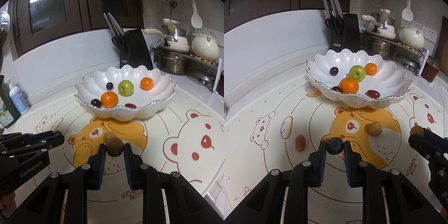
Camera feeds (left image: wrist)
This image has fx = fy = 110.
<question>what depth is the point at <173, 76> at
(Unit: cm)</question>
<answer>46.8 cm</answer>
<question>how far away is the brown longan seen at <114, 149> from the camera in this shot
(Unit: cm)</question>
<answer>10.8 cm</answer>
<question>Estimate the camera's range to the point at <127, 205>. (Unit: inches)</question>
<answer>4.4 in</answer>
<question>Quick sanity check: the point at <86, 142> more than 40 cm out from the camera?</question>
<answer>No</answer>
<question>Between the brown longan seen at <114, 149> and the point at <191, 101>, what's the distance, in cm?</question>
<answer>32.5 cm</answer>
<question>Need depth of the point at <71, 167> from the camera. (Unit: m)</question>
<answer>0.175 m</answer>
